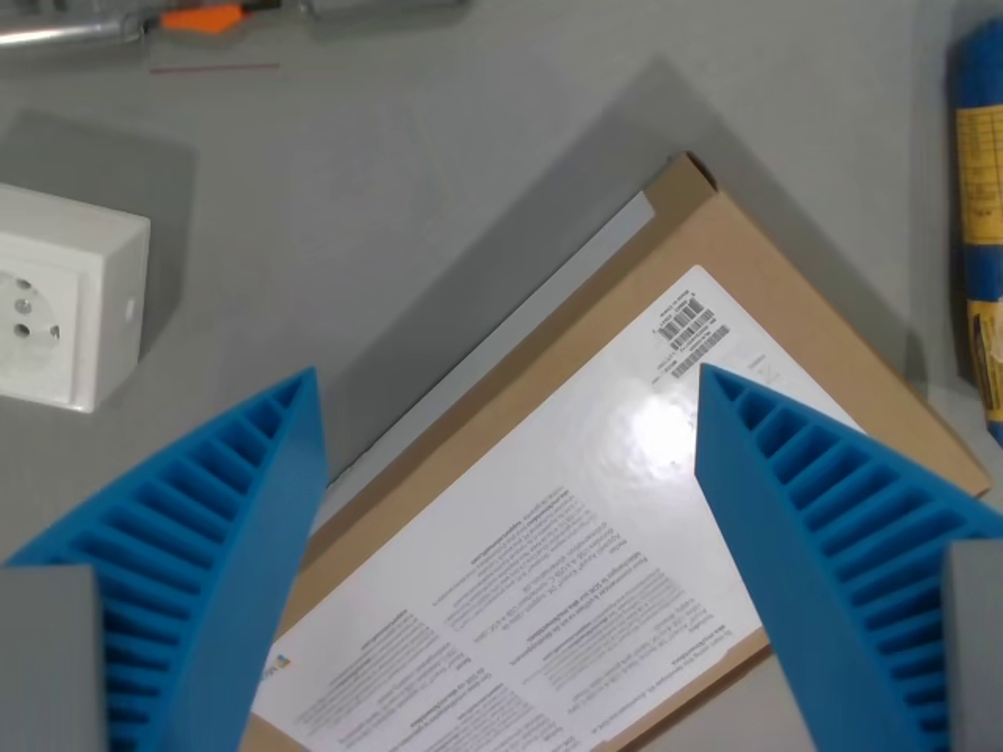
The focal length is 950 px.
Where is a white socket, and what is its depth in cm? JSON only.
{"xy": [66, 298], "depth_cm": 31.3}
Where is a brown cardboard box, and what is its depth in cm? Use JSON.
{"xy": [533, 549], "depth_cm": 34.6}
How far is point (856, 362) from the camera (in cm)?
31.4
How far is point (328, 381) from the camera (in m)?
0.384
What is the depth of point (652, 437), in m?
0.326
